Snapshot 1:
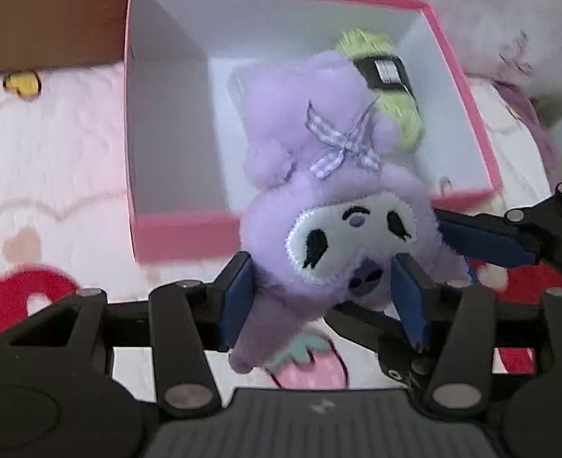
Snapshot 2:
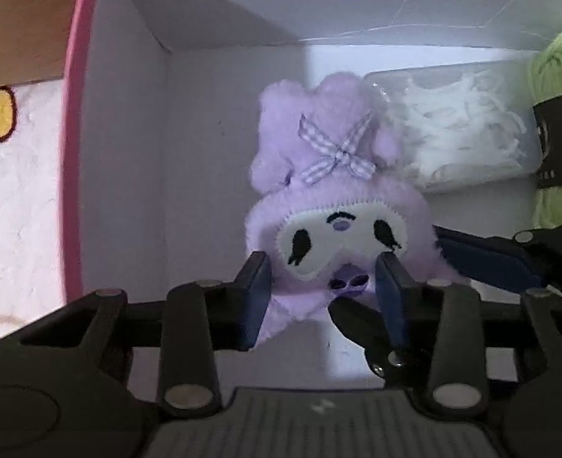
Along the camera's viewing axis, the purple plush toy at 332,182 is 6.2 inches out.
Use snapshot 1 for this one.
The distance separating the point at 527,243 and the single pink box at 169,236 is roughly 7.9 inches.
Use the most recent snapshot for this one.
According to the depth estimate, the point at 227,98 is 8.7 inches from the camera.
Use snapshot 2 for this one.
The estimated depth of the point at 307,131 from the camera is 6.3 inches.
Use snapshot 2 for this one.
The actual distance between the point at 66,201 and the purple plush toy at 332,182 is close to 3.5 inches.
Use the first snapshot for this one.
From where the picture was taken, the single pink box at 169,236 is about 10.9 inches away.
